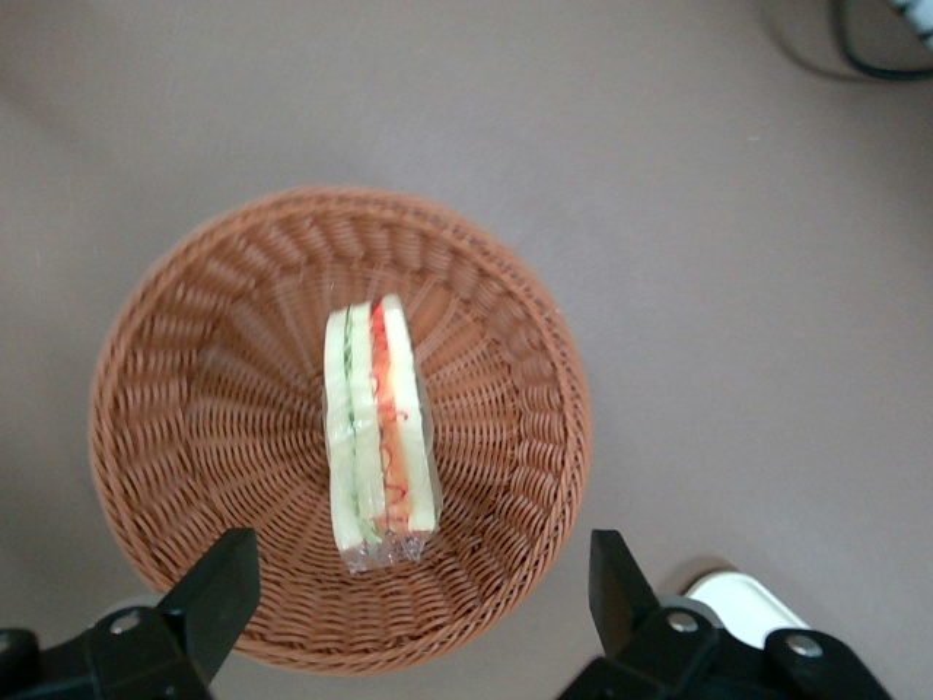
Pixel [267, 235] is 5 cm above the work surface.
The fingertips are 23 cm off the work surface.
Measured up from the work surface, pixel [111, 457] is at 6 cm.
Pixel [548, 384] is 5 cm above the work surface.
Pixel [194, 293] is 4 cm above the work surface.
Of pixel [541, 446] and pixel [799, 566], pixel [799, 566] is lower.
